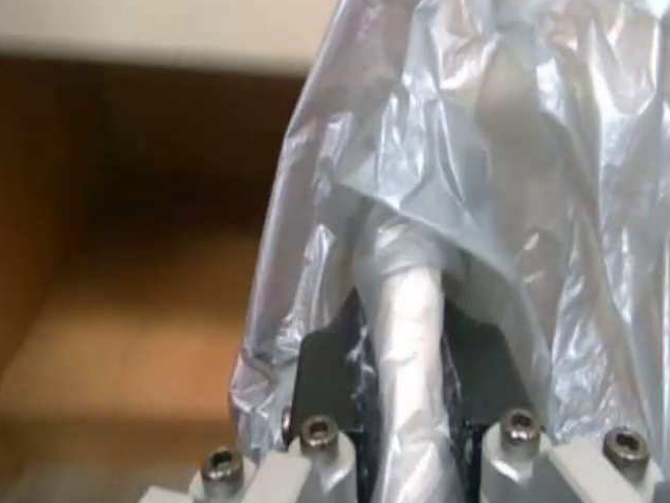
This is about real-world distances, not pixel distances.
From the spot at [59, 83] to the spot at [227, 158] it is 19.3 cm.
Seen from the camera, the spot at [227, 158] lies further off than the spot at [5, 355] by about 21.2 cm.
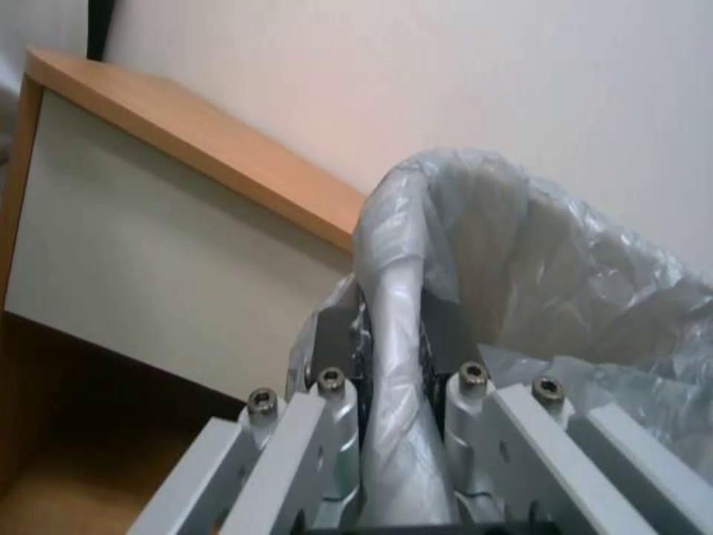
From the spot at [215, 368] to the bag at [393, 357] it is 27.9 cm.
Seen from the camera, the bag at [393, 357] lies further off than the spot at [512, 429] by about 3.3 cm.
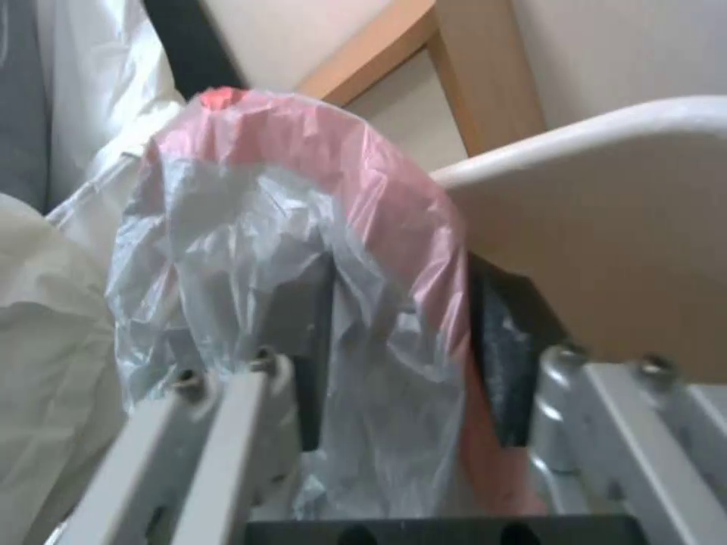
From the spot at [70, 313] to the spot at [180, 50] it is 45.2 cm.
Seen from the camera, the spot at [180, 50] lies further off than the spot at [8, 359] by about 32.6 cm.
